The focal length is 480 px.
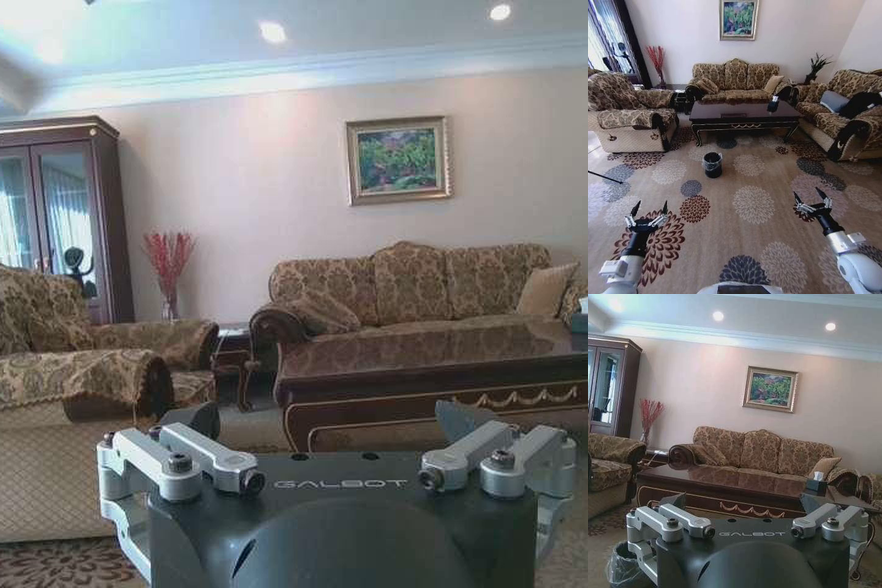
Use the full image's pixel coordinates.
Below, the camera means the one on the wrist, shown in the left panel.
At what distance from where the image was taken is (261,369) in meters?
3.583

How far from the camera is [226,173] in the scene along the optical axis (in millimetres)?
3842

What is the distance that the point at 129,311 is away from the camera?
3.782 meters

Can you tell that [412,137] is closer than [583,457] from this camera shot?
No

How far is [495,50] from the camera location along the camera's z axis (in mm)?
3746

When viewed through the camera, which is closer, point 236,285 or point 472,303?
point 472,303

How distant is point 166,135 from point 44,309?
2.199m

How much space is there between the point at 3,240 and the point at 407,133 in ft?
10.316

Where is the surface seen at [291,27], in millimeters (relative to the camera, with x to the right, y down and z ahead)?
(-12, -1837, 3333)

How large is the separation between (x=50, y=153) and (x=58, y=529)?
2733 millimetres

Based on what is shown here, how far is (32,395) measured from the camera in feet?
4.730

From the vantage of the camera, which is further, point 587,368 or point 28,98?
point 28,98

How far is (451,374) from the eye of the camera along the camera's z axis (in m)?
1.707

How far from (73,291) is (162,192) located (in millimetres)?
1650

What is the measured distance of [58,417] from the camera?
57.92 inches

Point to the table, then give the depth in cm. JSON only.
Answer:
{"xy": [482, 369], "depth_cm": 170.2}

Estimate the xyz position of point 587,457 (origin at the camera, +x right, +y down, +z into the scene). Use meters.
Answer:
(1.242, 0.692, 2.002)

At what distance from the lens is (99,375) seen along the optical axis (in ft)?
4.747
